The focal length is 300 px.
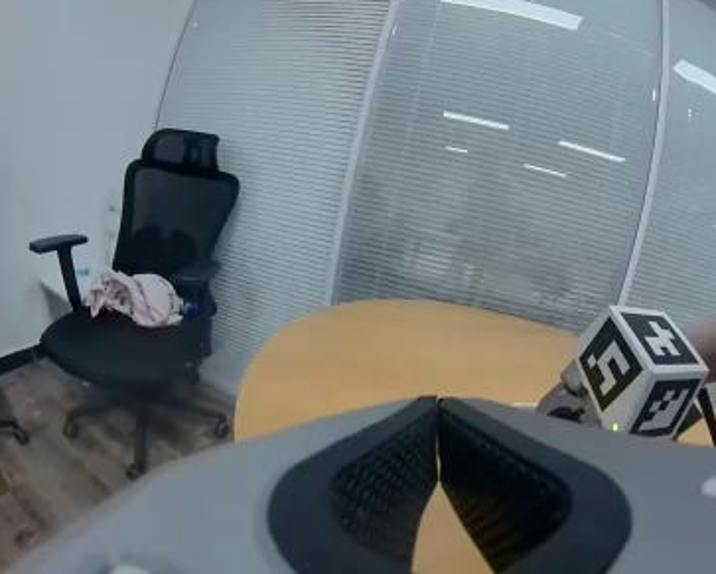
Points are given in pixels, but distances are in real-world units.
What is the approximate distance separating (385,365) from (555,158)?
2.999 feet

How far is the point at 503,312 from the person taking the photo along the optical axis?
1006 mm

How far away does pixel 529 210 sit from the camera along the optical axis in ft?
2.95

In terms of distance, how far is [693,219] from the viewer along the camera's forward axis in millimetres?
663

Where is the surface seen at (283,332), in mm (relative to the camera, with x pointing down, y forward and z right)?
(90, 605, -149)

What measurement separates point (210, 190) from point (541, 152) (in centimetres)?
130.5

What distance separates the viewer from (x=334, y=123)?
1.05 meters

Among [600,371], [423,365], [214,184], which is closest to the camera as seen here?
[600,371]

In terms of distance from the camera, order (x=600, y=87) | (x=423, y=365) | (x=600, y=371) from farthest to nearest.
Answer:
(x=600, y=87) → (x=423, y=365) → (x=600, y=371)

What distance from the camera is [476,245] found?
989 mm

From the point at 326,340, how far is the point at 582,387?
479mm

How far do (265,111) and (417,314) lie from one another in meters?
1.03

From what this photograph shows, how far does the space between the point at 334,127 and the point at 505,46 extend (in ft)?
2.39

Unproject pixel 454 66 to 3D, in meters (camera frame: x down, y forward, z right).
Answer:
(-0.812, 0.871, 0.316)

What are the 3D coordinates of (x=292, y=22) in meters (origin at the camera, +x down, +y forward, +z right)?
(-1.104, 1.016, -0.347)

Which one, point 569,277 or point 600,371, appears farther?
point 569,277

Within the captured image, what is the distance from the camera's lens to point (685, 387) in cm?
11.9

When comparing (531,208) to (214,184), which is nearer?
(531,208)

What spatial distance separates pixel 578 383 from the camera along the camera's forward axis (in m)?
0.20

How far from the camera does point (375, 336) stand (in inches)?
26.01

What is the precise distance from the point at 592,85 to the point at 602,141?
0.22 m

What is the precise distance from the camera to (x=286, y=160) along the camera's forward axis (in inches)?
45.22
